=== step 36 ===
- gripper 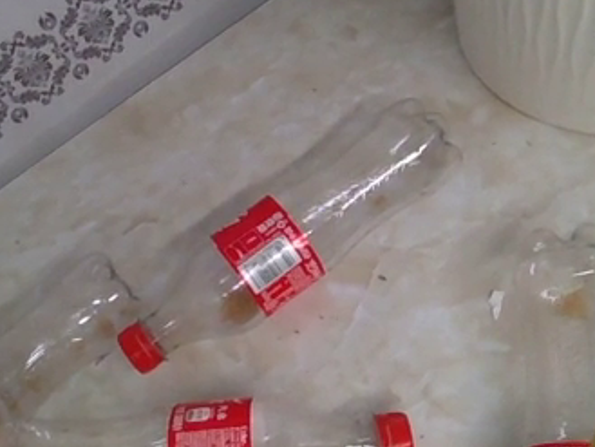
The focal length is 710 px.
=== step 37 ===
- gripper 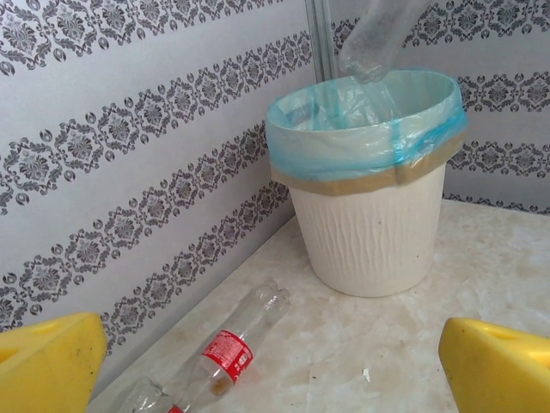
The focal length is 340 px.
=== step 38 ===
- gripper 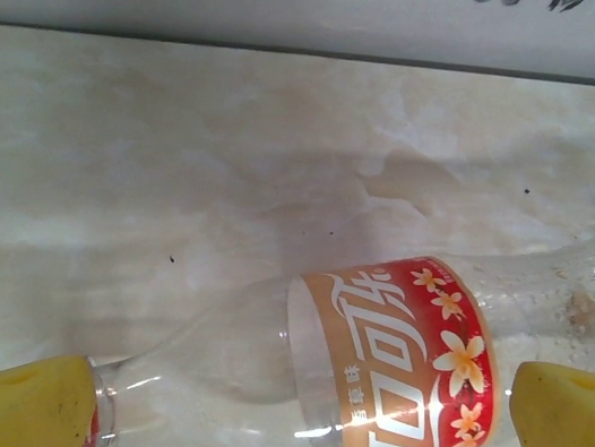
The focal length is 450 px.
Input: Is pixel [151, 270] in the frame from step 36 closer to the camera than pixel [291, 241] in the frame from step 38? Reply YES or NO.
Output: NO
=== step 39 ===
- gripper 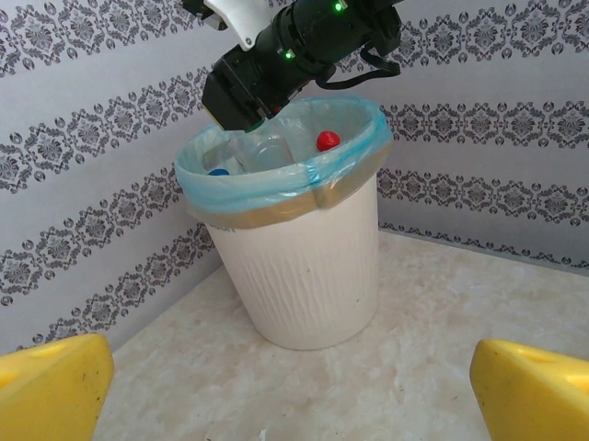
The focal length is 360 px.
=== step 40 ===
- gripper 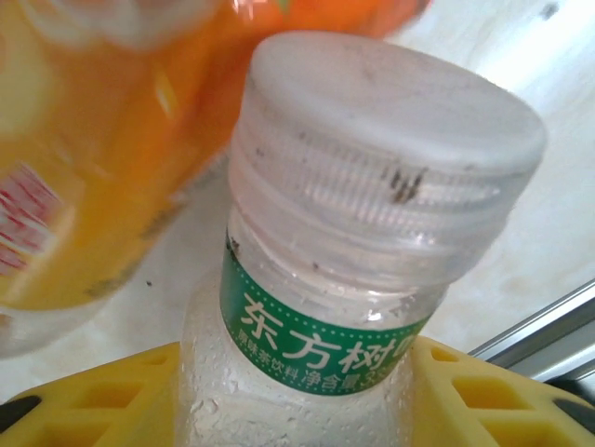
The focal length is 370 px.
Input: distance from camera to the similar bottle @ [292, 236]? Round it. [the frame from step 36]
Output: 0.42 m
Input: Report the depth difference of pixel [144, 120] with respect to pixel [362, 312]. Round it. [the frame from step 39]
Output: 0.08 m
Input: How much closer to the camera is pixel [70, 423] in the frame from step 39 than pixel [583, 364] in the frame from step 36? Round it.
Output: 0.34 m
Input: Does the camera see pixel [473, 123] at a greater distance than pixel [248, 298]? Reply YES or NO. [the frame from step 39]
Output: YES
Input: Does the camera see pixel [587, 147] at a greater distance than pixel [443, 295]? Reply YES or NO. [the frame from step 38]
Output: YES
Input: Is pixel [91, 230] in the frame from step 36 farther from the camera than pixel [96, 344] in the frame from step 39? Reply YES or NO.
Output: YES
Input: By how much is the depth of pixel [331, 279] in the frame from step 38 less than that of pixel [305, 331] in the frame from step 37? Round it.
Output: 0.39 m
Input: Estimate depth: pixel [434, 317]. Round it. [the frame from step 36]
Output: 0.45 m
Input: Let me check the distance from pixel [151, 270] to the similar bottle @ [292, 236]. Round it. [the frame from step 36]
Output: 0.13 m
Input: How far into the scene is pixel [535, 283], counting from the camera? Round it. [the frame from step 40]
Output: 0.15 m
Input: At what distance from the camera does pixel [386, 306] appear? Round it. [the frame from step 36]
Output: 0.45 m
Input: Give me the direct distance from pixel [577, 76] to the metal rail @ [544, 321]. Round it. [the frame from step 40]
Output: 0.10 m
